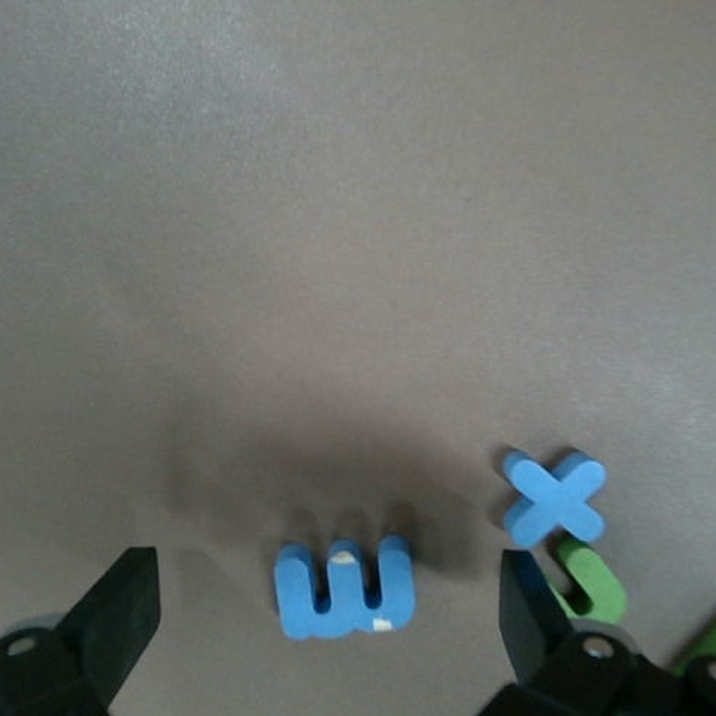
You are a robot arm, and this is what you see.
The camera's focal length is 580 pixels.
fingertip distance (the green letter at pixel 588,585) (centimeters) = 7.0
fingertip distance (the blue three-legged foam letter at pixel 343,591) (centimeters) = 1.2
